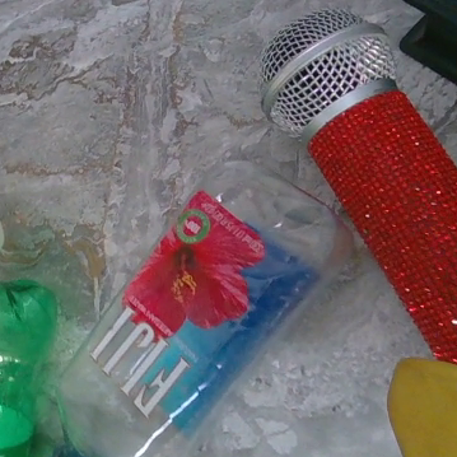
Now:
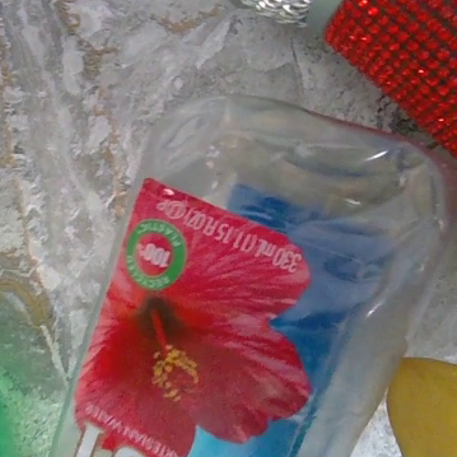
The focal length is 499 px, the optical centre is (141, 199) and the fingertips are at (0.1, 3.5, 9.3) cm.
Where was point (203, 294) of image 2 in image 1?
[210, 250]
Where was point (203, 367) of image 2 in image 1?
[199, 287]
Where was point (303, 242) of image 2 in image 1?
[266, 240]
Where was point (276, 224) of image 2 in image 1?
[256, 230]
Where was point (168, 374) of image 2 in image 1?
[180, 287]
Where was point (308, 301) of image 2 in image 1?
[260, 266]
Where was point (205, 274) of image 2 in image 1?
[214, 241]
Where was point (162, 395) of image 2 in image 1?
[173, 297]
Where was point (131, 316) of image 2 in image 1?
[171, 254]
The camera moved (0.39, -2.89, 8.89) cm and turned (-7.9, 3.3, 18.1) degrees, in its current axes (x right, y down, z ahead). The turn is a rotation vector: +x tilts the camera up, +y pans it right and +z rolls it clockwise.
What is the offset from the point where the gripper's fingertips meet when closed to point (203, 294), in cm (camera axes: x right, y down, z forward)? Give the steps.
Match in image 1: (210, 250)
Lens distortion: small
With the camera's turn undone = (210, 250) rotated by (7.9, -3.3, -18.1) degrees = (183, 163)
Shift in y = 163 - 294 = -131 px
Pixels from centre = 163 - 199 = -36 px
Depth = (focal length * move down - pixels from centre * move ahead) / shift = (499 * (-2.89) - (-36) * 8.89) / (-131) = (-1442.11 - (-320.04)) / (-131) = -1122.07 / (-131) = 8.6 cm
Right of the camera = (x - centre x) * depth / focal length = (203 - 141) * 8.6 / 499 = 1.1 cm
Down from the camera = (y - centre y) * depth / focal length = (294 - 199) * 8.6 / 499 = 1.6 cm
From the fingertips = (right, down, depth) - fingertips = (1.1, 1.6, 8.6) - (0.1, 3.5, 9.3) = (1.0, -1.9, -0.7) cm
Would the fingertips close on that exact spot? no
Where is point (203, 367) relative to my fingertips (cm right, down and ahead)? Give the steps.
Match in image 1: (199, 287)
Lens distortion: small
With the camera's turn undone = (199, 287) rotated by (7.9, -3.3, -18.1) degrees = (183, 201)
Shift in y = 201 - 367 = -166 px
Pixels from centre = 201 - 199 = 2 px
Depth = (focal length * move down - pixels from centre * move ahead) / shift = (499 * (-2.89) - 2 * 8.89) / (-166) = (-1442.11 - 17.78) / (-166) = -1459.89 / (-166) = 8.8 cm
Right of the camera = (x - centre x) * depth / focal length = (203 - 141) * 8.8 / 499 = 1.1 cm
Down from the camera = (y - centre y) * depth / focal length = (367 - 199) * 8.8 / 499 = 3.0 cm
From the fingertips = (right, down, depth) - fingertips = (1.1, 3.0, 8.8) - (0.1, 3.5, 9.3) = (1.0, -0.5, -0.5) cm
Would the fingertips close on that exact spot? yes
